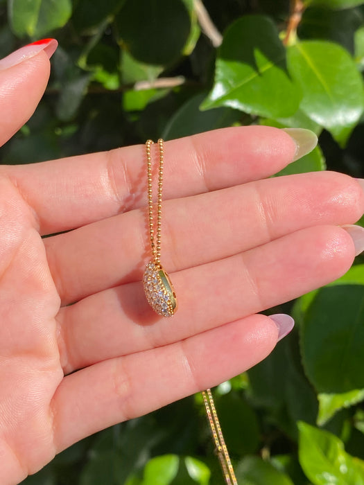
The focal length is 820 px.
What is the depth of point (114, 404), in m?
0.19
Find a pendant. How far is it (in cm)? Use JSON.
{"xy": [159, 290], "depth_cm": 18.9}
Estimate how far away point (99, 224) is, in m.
0.20
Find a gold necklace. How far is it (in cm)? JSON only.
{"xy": [168, 298], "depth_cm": 18.9}
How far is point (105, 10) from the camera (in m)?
0.22
